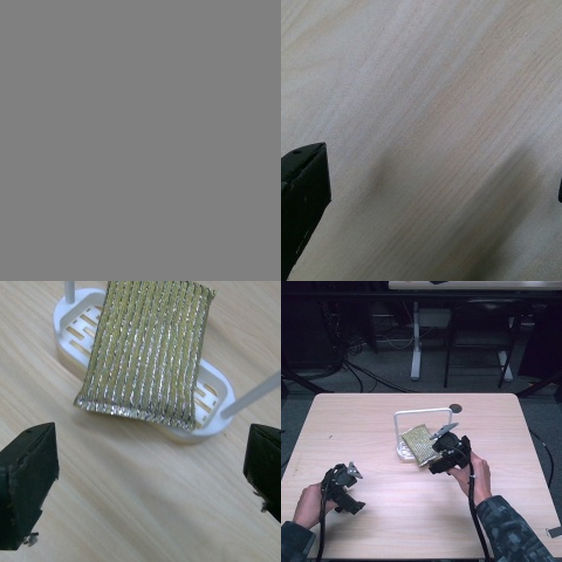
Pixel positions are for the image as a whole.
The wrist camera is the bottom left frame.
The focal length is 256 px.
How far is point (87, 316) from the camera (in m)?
0.23
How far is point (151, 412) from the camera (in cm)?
18.5
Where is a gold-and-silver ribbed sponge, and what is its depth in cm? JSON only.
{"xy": [148, 351], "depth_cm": 19.5}
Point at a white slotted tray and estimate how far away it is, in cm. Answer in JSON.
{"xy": [211, 407], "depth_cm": 21.7}
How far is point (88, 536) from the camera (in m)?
0.18
